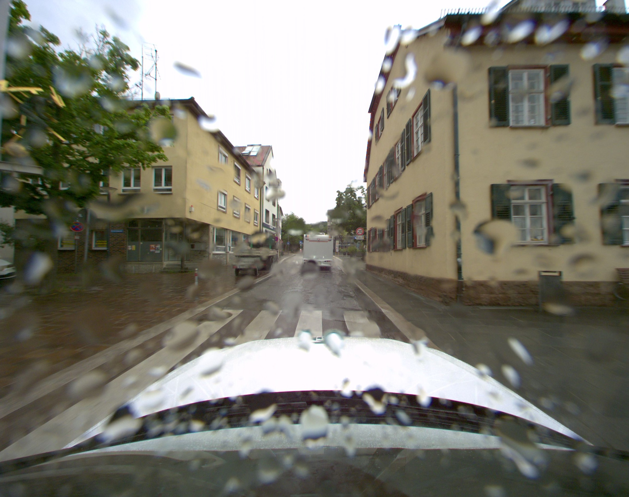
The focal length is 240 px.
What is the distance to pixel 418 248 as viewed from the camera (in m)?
7.90

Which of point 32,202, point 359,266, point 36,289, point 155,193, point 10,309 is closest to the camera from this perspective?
point 10,309

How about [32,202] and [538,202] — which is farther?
[32,202]

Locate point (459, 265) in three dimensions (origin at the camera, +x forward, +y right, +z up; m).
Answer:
(5.90, 3.51, -0.44)

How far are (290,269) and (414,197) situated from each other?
11099mm

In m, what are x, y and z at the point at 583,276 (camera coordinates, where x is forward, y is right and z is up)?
(5.94, 6.67, -0.73)

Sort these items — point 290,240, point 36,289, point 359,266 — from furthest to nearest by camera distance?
point 290,240
point 359,266
point 36,289

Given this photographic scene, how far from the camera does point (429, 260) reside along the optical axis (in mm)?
6986

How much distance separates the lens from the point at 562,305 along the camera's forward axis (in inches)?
226

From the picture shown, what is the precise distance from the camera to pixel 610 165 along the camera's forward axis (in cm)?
607

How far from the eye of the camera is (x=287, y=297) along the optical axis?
23.9ft

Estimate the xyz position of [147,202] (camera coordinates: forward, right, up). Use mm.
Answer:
(14703, -10733, 2759)

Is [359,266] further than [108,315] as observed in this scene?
Yes

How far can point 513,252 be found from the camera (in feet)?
19.8

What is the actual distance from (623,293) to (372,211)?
11097 millimetres

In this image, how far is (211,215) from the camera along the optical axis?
58.6ft

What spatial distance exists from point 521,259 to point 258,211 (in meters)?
27.3

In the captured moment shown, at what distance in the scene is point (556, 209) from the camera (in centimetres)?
603

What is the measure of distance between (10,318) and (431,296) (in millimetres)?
9782

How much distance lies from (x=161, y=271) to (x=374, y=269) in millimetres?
13095

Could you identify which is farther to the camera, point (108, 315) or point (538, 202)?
point (538, 202)

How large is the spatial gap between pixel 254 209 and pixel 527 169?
84.0 feet

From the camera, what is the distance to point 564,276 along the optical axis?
5959 millimetres
